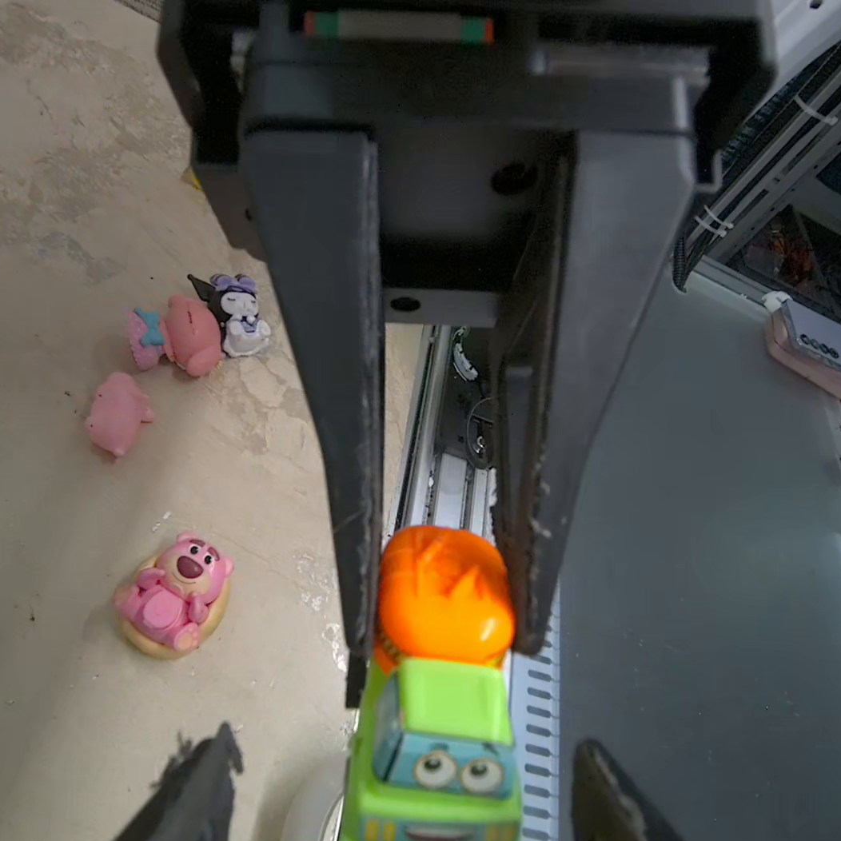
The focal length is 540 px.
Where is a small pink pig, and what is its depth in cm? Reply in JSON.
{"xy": [117, 414], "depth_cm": 32.5}
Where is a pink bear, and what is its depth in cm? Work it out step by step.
Pixel: (165, 604)
Edge pixels: (152, 566), (214, 625)
Size in pixels = sqrt((214 - 152)^2 + (625 - 566)^2) = 86 px
Physical size: about 4.4 cm
Distance = focal length * physical size / size in pixels = 540 * 4.4 / 86 = 27.6 cm
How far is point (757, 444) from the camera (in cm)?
58.5
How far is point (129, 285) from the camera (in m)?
0.40
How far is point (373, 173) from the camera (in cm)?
8.2
